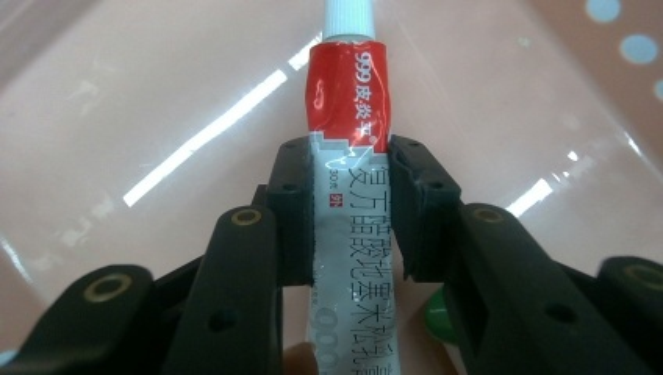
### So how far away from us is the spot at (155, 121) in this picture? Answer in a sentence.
Its depth is about 117 mm.

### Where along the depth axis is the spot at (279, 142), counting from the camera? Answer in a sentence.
Its depth is about 116 mm.

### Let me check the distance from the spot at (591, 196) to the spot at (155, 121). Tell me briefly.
150 mm

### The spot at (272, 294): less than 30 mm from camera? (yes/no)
no

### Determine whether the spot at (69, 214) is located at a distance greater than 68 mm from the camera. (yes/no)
yes

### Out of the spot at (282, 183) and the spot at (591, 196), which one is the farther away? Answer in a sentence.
The spot at (591, 196) is deeper.

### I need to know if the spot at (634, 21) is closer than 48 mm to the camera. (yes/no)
no

